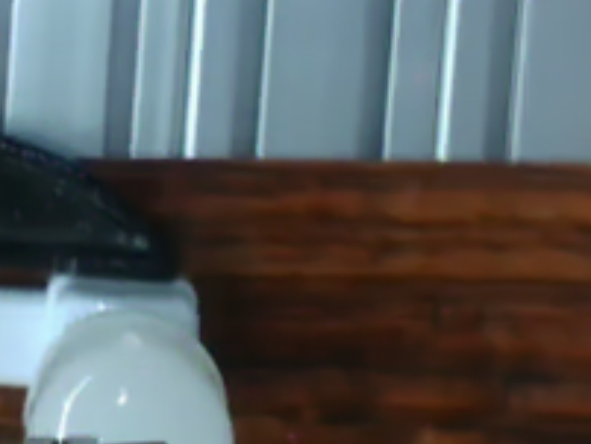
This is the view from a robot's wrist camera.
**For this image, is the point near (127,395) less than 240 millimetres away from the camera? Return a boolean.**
False

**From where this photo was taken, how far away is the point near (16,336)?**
Roughly 395 millimetres.

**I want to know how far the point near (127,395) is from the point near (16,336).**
Roughly 102 millimetres.

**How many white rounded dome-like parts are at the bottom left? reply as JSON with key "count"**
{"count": 1}

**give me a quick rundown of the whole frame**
The top of the frame is a pale grey ribbed panel with vertical ridges, and below it is a reddish-brown wood-look surface. At the left edge there's a dark, glossy sloped part, with a white rounded piece below it running off the bottom. The image is fairly blurry.

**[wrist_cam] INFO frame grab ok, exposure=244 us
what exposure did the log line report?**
244 us

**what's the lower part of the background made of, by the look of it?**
It looks like dark reddish-brown wood with a horizontal grain.

